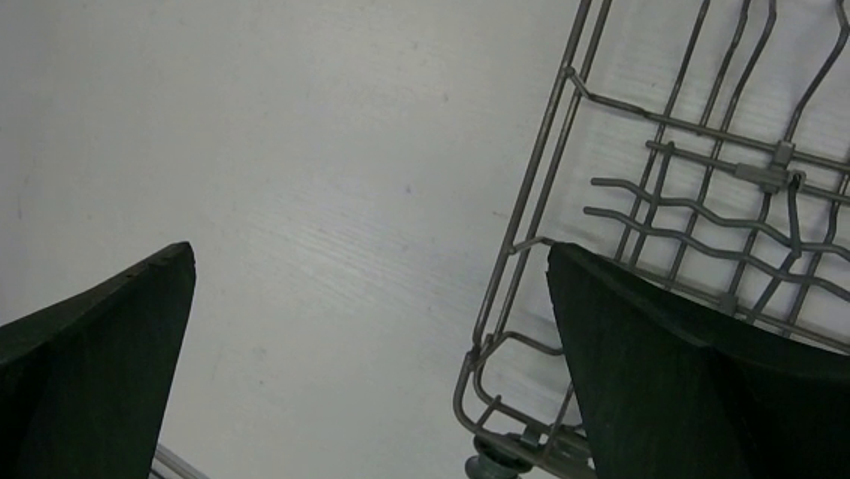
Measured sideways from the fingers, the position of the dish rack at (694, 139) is 17.4 cm right.
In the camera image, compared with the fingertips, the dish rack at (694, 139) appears higher.
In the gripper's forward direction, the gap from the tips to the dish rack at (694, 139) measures 13.8 cm.
